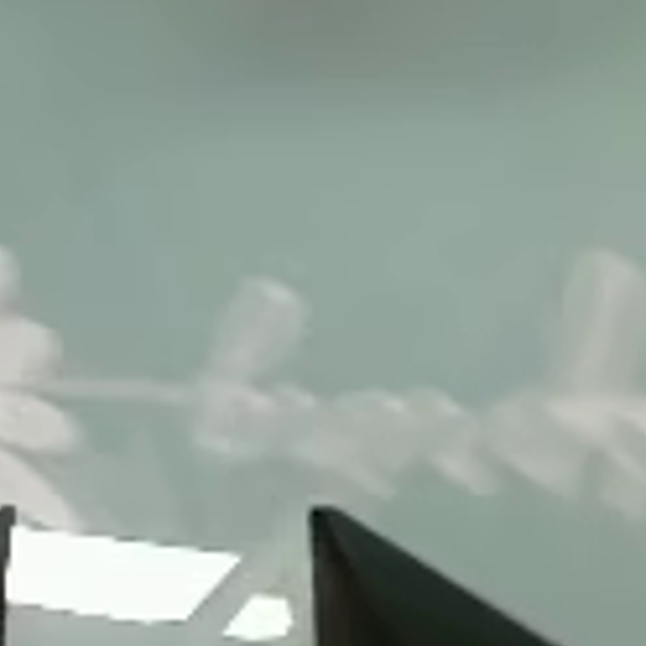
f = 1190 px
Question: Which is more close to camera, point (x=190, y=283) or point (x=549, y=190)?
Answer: point (x=549, y=190)

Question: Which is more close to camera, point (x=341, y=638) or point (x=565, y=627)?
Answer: point (x=341, y=638)

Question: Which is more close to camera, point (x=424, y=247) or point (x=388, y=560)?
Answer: point (x=388, y=560)

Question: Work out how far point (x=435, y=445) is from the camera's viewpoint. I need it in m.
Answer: 0.247

